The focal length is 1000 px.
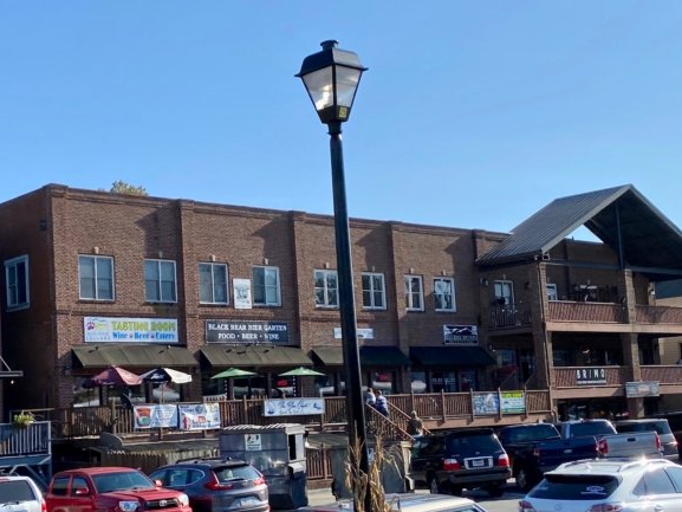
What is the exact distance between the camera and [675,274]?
5347 cm

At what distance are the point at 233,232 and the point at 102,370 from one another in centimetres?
847

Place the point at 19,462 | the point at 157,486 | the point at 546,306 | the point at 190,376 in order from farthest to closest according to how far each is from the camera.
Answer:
the point at 546,306, the point at 190,376, the point at 19,462, the point at 157,486

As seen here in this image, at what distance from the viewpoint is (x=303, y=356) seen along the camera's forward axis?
128 ft

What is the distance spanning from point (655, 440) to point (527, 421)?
10.3m

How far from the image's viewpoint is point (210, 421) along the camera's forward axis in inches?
1213

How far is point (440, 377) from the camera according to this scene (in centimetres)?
4491

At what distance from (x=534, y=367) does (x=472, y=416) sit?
7670 millimetres

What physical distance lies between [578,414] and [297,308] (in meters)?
15.3

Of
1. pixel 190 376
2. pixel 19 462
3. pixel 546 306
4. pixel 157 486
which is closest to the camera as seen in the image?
pixel 157 486

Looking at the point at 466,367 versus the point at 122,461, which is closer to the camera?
the point at 122,461

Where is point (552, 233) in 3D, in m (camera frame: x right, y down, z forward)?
(9.28, -0.93, 46.53)

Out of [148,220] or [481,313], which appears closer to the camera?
[148,220]

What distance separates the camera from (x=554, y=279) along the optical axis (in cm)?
4991

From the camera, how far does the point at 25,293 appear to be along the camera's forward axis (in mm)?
33917

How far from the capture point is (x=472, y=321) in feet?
153

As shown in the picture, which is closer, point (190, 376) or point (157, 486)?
point (157, 486)

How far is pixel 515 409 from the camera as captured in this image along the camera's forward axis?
39.8 m

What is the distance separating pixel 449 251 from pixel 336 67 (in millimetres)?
39386

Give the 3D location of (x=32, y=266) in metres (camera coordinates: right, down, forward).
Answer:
(-10.68, 0.34, 33.86)

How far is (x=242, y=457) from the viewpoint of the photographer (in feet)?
82.3

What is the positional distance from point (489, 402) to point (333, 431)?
7.21m

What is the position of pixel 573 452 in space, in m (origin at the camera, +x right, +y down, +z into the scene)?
(6.22, 5.33, 27.89)
